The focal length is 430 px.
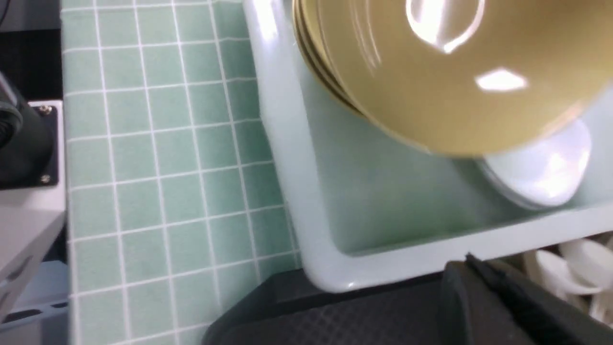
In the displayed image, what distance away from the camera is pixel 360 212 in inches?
17.97

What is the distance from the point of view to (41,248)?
0.395 m

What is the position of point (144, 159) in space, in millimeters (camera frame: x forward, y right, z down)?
(424, -166, -21)

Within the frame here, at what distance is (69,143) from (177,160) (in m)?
0.100

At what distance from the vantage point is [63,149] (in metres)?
0.410

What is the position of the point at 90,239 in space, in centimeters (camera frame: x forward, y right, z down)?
(39.3, -20.3, 5.3)

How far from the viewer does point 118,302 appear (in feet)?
1.261

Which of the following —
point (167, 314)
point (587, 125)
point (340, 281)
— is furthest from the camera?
point (587, 125)

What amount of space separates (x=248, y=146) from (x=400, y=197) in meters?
0.171

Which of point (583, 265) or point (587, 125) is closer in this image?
point (583, 265)

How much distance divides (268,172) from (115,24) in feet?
0.734

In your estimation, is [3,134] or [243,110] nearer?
[3,134]

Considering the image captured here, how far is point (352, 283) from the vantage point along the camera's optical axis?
11.44 inches

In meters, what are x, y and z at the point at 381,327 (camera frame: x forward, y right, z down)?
(0.425, 0.065, 0.144)

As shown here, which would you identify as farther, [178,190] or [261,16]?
[178,190]

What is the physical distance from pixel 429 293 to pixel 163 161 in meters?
0.298

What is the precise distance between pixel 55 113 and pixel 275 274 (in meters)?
0.259

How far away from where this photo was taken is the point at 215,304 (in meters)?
0.401

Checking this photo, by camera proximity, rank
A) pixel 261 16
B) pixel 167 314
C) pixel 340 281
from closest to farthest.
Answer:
pixel 340 281, pixel 261 16, pixel 167 314

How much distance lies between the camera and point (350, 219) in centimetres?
45.2

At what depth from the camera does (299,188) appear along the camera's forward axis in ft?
0.992

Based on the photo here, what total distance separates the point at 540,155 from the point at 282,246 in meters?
0.301

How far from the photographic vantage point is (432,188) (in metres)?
0.481
